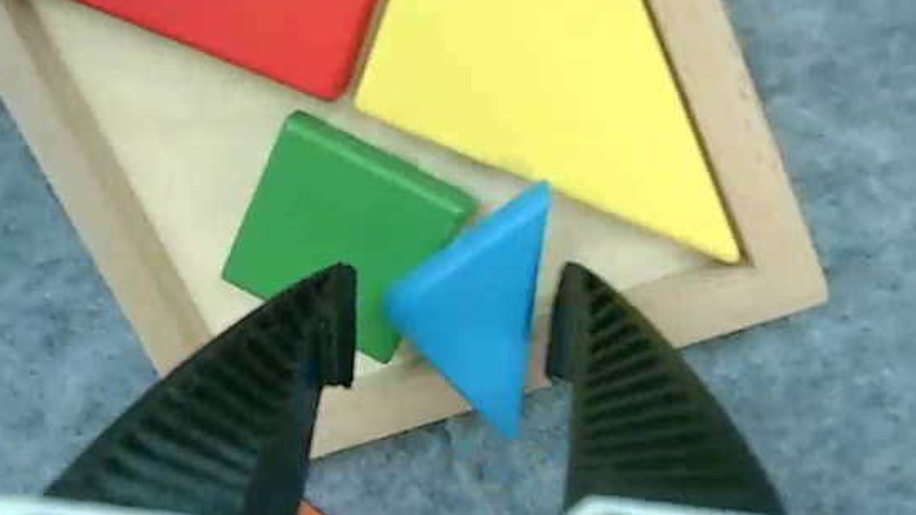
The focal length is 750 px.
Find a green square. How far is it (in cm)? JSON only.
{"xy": [331, 229], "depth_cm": 13.2}
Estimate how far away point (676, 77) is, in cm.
11.7
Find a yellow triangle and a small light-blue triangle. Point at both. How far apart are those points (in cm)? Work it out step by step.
Yellow triangle: pixel (542, 29), depth ~ 11.7 cm
Small light-blue triangle: pixel (488, 271), depth ~ 11.4 cm
Gap in the image plane ~ 3.8 cm
Depth gap = 11.7 - 11.4 = 0.3 cm
Total distance = sqrt(gap in the image plane**2 + depth gap**2) = sqrt(3.8**2 + 0.3**2) = 3.8 cm
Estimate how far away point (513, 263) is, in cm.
11.3
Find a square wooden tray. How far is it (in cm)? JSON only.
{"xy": [29, 64], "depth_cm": 13.7}
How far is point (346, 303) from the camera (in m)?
0.119
